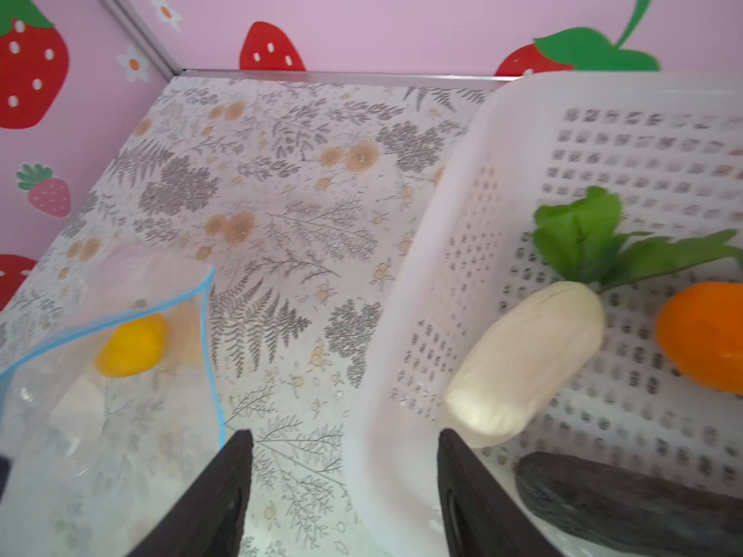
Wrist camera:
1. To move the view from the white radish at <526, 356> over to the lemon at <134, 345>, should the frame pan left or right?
Left
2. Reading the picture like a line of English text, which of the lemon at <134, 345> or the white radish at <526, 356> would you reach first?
The lemon
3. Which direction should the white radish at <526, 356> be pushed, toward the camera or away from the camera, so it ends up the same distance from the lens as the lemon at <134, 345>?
Away from the camera
